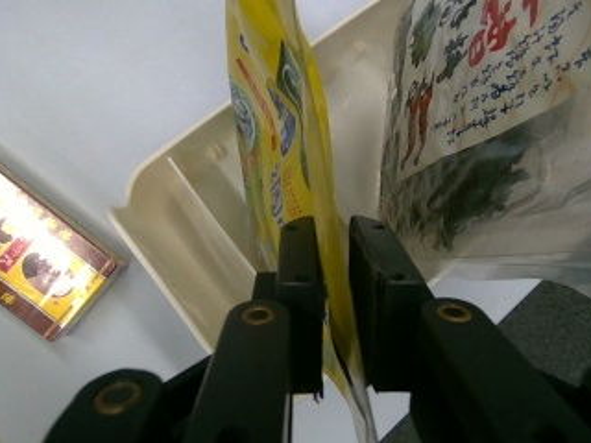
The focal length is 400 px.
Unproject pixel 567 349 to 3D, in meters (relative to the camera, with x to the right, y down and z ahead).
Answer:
(0.708, 0.333, 1.027)

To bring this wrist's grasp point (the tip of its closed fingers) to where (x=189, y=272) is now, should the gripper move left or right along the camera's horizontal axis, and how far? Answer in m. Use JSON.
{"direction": "left", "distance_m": 0.077}

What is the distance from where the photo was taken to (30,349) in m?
0.254

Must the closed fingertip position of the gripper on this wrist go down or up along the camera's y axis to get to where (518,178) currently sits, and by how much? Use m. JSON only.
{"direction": "up", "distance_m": 0.021}

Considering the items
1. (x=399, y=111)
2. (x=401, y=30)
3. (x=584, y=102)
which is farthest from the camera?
(x=401, y=30)

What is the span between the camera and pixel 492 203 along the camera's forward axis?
0.124 m

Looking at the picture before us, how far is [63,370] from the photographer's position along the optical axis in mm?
256

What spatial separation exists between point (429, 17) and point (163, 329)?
23.8cm

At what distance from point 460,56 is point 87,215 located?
238 millimetres

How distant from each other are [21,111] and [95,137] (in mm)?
50

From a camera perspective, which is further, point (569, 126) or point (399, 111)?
point (399, 111)

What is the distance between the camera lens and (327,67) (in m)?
0.281

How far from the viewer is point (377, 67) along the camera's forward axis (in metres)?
0.294

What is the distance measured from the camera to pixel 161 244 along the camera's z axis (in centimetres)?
24.3

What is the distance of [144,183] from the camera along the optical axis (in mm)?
228

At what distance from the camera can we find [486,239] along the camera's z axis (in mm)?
127

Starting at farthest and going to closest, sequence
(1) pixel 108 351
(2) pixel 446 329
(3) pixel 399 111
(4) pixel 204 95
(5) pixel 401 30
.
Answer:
(4) pixel 204 95 → (1) pixel 108 351 → (5) pixel 401 30 → (3) pixel 399 111 → (2) pixel 446 329

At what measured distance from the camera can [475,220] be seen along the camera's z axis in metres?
0.131

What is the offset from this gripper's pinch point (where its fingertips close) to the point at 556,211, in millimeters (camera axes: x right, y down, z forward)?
(58, -11, -10)

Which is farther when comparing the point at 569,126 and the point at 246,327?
the point at 569,126

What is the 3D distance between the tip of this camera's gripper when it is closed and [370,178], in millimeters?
186

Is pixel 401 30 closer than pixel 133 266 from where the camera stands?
Yes

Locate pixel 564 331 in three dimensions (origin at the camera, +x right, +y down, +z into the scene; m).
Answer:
(0.700, 0.286, 1.030)

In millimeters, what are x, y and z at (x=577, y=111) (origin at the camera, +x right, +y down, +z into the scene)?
(69, -27, 98)

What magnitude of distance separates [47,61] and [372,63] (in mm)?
225

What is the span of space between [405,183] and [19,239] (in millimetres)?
222

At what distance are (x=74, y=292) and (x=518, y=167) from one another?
0.238 m
